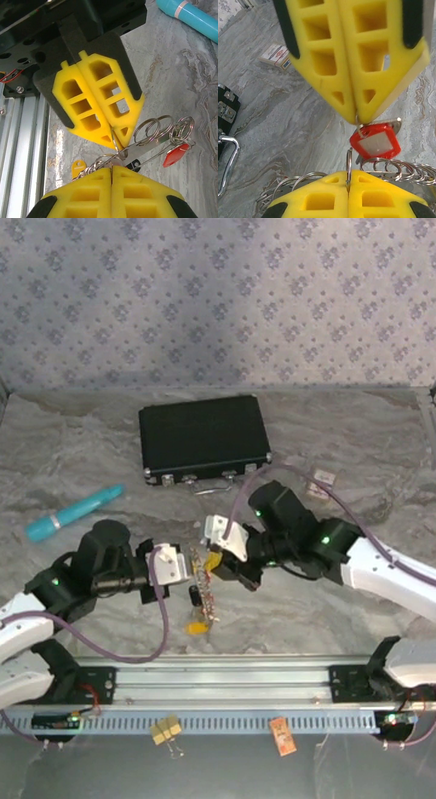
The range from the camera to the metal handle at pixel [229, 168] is 32.8cm.
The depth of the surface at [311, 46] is 7.1cm.
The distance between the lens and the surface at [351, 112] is 7.6cm.
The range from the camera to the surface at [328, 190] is 7.2cm.
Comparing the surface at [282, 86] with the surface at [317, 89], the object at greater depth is the surface at [282, 86].
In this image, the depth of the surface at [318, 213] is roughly 5.9cm.
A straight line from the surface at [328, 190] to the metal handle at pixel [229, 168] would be 30.8cm long.
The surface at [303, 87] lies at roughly 38.2cm from the camera.
